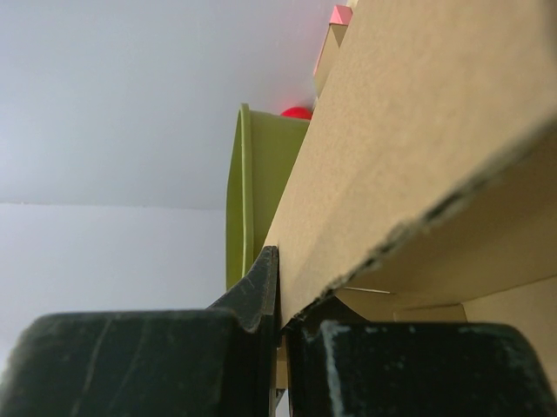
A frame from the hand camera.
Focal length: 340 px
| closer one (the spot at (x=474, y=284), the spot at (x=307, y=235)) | the spot at (x=307, y=235) |
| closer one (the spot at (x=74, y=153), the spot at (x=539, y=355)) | the spot at (x=539, y=355) |
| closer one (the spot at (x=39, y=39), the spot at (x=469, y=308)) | the spot at (x=469, y=308) |
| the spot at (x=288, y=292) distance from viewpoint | 98 millimetres |
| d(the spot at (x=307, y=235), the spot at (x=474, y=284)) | 182 millimetres |
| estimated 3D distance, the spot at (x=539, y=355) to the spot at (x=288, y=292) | 212 millimetres |
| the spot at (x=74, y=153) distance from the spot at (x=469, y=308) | 814 millimetres |
